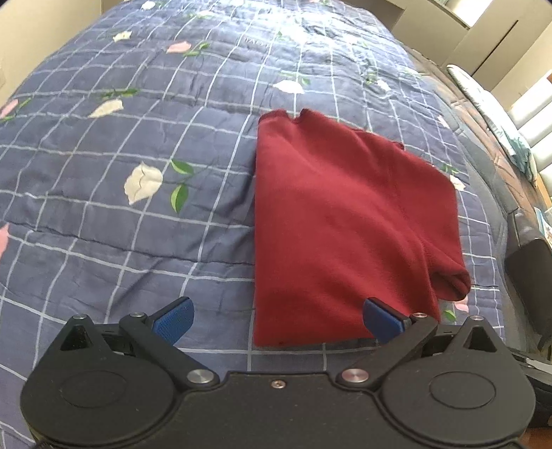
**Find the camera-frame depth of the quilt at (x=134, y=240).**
About 8.9 in

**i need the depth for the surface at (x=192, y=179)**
About 10.7 in

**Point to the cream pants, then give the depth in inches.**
Can't see any cream pants

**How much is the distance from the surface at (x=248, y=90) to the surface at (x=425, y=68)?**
About 37.4 in

